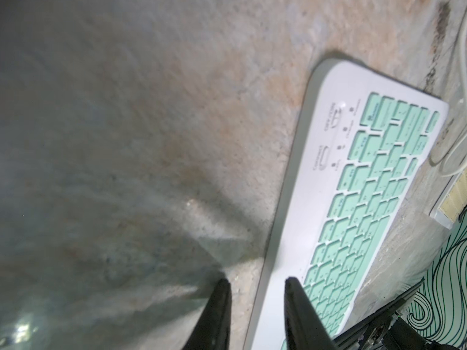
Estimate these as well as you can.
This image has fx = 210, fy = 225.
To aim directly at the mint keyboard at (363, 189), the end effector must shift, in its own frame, up.
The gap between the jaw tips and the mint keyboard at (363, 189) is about 8 centimeters.
